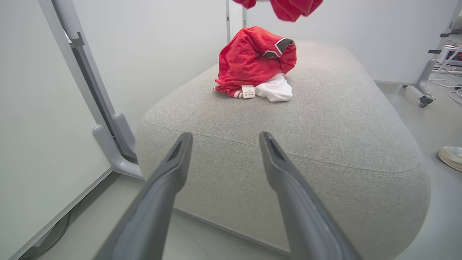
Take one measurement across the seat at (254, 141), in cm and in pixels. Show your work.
True size ≈ 50.7 cm
Edge pixels: (137, 130), (422, 159)
Apparent size = √((422 − 137)² + (159 − 130)²) = 286 px
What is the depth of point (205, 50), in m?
1.102
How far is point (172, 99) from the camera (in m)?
0.419
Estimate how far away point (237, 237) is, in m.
0.485
